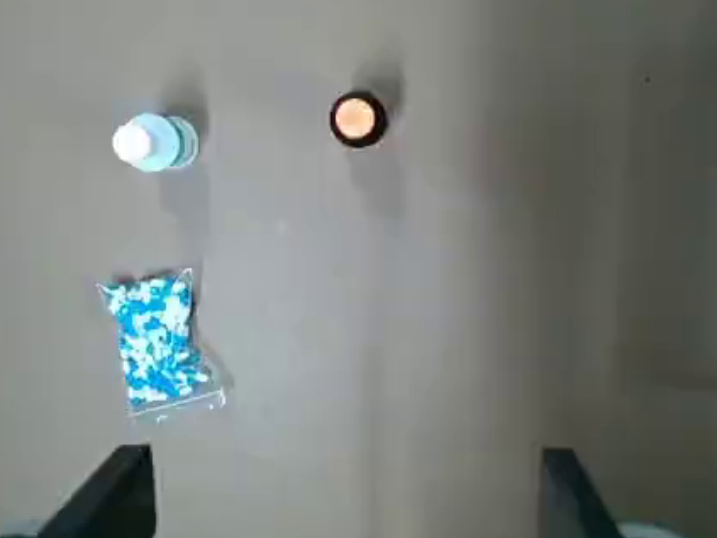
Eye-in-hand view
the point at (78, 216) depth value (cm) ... 61
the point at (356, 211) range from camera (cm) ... 59
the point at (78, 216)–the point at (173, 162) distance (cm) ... 13
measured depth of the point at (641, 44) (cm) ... 55
